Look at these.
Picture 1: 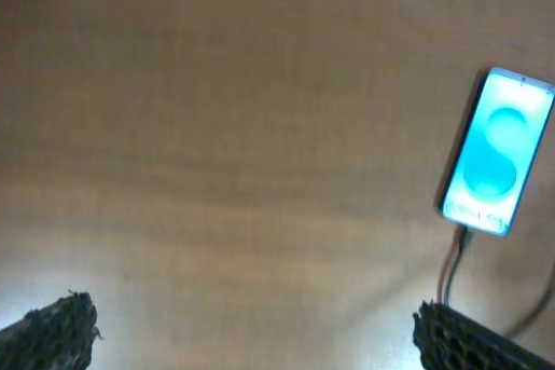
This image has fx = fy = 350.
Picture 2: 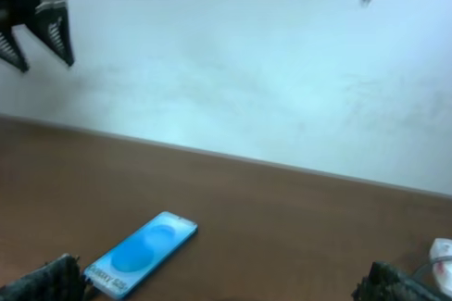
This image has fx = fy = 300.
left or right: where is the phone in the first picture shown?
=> right
